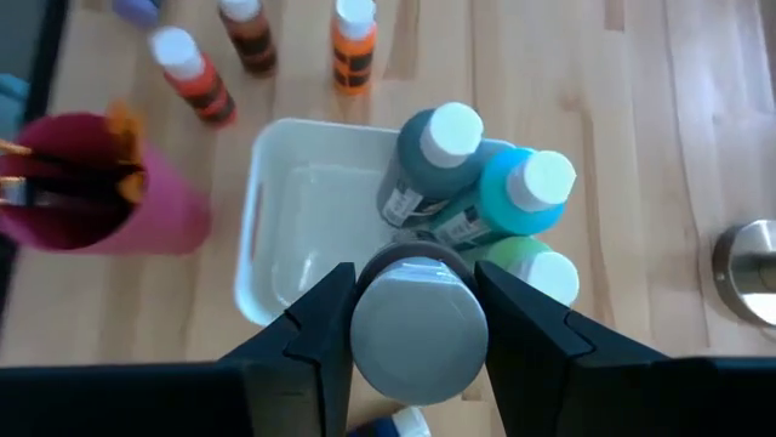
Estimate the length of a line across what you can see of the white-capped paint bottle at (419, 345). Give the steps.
Real size ≈ 4.1 cm
Endpoints: (419, 240), (419, 404)
Size in the image = 404 - 240 = 164 px
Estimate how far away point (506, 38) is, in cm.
39.5
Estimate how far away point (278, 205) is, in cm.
33.1
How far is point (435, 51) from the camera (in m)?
0.384
